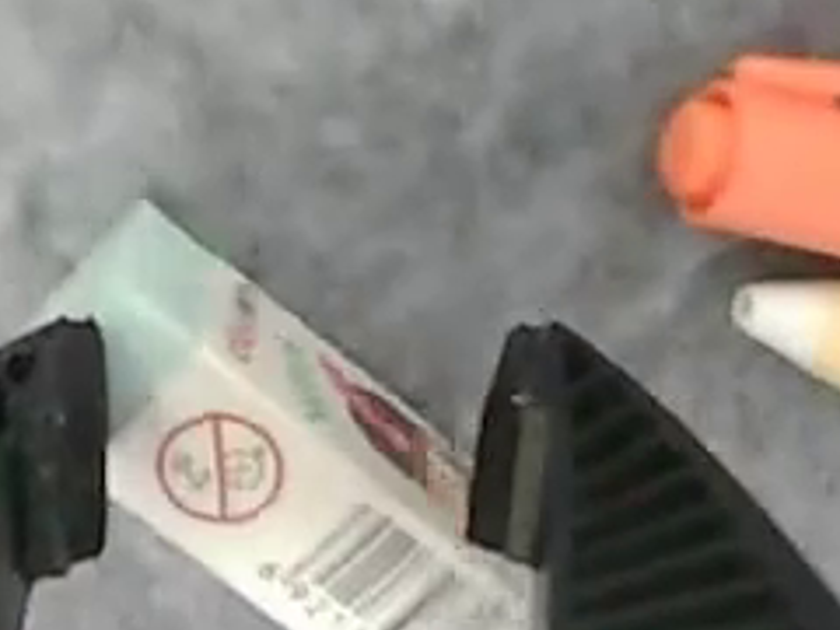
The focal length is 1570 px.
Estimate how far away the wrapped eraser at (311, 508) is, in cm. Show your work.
Physical size ≈ 2.1 cm
Edge pixels: (242, 598), (397, 399)
Apparent size = √((397 - 242)² + (598 - 399)²) = 252 px
Depth = focal length × physical size / apparent size = 1570 × 2.1 / 252 = 13.1 cm
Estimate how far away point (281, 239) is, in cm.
13.3
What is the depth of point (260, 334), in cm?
13.0
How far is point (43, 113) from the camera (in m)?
0.129
